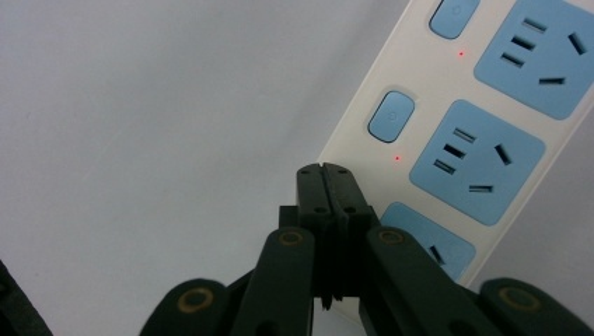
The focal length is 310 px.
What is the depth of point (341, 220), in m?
0.077
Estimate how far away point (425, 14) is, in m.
0.109
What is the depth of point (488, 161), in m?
0.106
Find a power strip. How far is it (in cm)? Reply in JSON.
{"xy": [489, 139], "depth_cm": 10.6}
